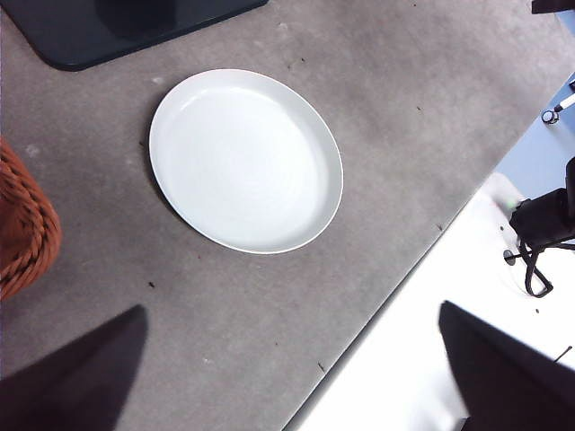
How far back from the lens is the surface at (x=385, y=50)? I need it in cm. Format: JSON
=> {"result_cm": 54.1}
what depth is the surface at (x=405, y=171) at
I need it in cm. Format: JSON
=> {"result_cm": 48.1}
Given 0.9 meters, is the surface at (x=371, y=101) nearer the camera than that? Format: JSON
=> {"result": true}
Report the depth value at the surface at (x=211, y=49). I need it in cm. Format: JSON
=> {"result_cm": 42.0}
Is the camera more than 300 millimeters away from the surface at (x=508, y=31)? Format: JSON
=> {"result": true}
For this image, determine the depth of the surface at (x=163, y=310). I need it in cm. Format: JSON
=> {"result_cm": 31.6}
